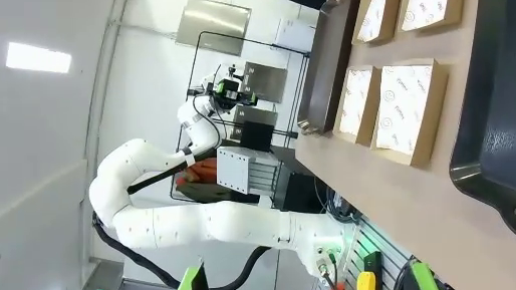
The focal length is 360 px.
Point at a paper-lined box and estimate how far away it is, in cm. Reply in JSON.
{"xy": [360, 92], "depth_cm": 68.1}
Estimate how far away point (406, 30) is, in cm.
56.0
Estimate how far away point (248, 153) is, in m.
2.34
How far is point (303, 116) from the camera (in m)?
1.11
